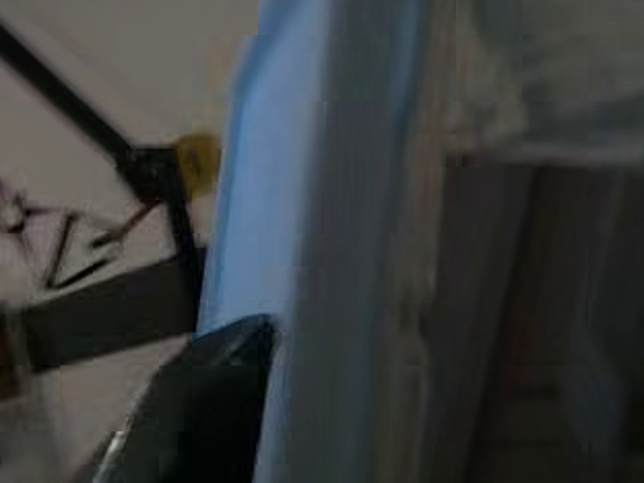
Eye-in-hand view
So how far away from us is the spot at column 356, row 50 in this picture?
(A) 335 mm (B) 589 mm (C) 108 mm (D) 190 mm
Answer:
(C)
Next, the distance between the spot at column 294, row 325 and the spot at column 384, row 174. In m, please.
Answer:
0.021 m
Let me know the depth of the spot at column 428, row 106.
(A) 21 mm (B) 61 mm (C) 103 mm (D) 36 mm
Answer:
(C)
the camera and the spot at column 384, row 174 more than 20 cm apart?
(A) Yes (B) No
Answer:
(B)
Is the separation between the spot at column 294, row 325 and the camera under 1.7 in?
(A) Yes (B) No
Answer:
(B)
